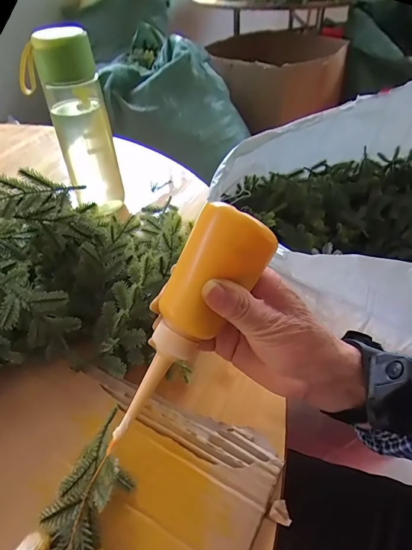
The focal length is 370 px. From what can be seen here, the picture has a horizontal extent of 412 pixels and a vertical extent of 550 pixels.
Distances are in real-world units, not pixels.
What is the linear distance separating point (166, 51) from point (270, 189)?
3.069ft

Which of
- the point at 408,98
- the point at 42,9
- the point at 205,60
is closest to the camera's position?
the point at 408,98

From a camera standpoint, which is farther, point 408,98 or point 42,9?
point 42,9

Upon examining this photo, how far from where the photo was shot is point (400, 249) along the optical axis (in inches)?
22.75

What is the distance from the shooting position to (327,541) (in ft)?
1.158

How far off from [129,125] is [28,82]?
80.6 cm

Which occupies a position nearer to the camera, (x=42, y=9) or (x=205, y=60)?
(x=205, y=60)

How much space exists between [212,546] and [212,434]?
73 millimetres

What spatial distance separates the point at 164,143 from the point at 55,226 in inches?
37.36

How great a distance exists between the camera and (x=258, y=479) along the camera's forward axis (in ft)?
0.892

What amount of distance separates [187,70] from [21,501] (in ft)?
4.138

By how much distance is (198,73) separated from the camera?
3.995 ft

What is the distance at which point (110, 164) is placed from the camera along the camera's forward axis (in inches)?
20.23

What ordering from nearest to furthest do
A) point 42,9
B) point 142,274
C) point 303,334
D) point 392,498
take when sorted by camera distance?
point 303,334 → point 142,274 → point 392,498 → point 42,9

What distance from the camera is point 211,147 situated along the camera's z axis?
129.8cm

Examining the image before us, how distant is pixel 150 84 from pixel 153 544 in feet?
3.961

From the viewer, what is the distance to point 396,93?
58.9cm

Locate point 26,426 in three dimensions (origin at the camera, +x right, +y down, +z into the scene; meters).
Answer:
(-0.144, 0.122, 0.296)

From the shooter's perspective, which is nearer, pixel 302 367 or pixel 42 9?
pixel 302 367

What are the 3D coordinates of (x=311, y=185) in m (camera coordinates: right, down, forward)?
(0.168, -0.142, 0.585)

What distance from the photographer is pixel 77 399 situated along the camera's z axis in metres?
0.313

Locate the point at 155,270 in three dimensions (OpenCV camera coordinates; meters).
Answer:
(-0.045, -0.004, 0.330)

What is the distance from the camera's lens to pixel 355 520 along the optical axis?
0.356 m
